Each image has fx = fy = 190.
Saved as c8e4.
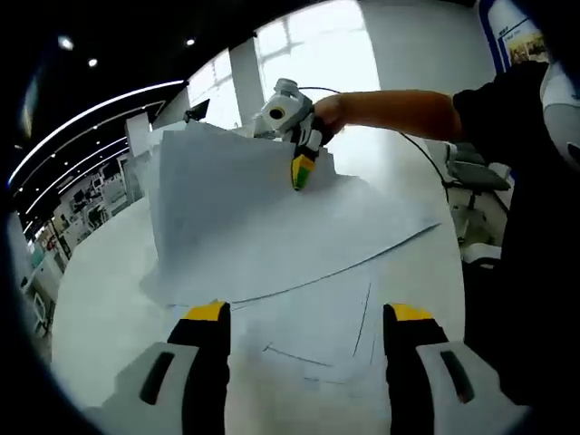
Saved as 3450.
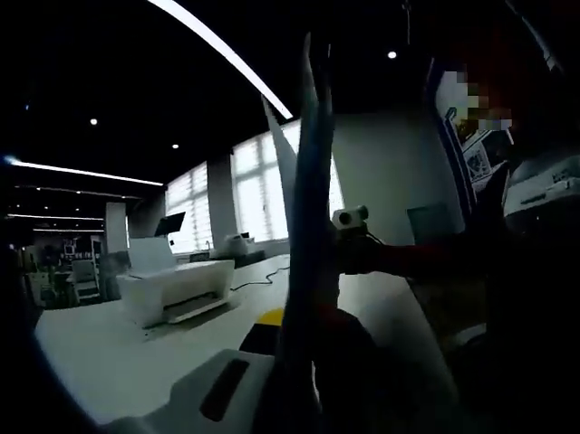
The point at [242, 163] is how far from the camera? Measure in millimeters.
3104 millimetres

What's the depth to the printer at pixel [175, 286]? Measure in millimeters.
443 millimetres

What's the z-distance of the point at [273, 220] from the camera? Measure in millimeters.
2843 millimetres

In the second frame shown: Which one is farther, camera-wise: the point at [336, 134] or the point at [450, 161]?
the point at [336, 134]

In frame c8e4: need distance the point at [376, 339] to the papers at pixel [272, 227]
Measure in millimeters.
185 millimetres

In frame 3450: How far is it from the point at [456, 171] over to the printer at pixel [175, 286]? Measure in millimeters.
2695 millimetres

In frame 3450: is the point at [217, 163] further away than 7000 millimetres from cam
no

